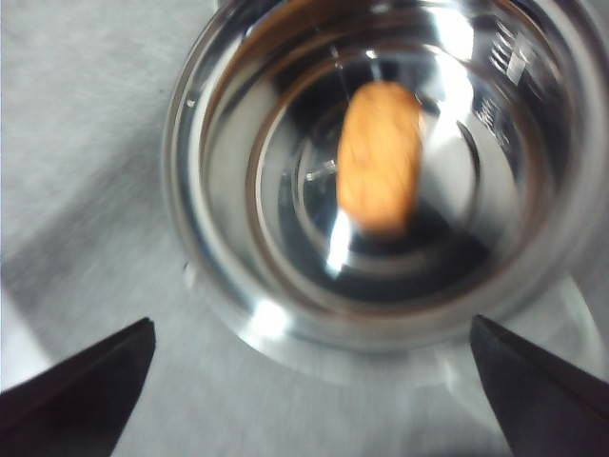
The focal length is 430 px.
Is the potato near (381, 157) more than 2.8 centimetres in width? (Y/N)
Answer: Y.
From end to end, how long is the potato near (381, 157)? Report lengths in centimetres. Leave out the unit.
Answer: 10
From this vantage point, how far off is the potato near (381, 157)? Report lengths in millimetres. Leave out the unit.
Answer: 255
